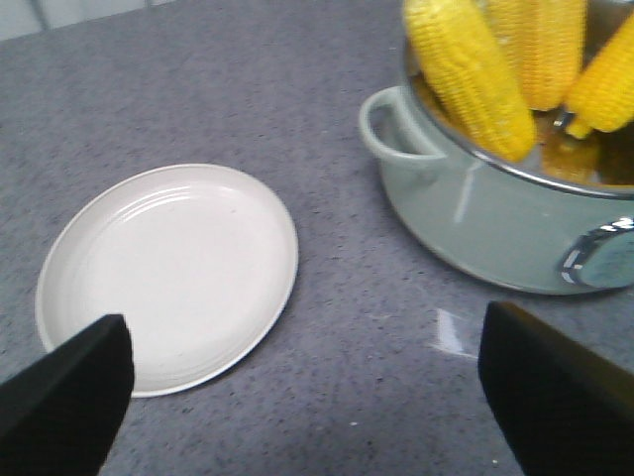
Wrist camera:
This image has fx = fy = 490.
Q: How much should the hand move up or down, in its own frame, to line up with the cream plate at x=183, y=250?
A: It's 10.6 cm down in the gripper's frame.
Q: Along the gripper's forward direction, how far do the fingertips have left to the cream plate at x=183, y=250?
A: Still 27.4 cm.
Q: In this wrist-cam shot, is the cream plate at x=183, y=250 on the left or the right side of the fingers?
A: Left.
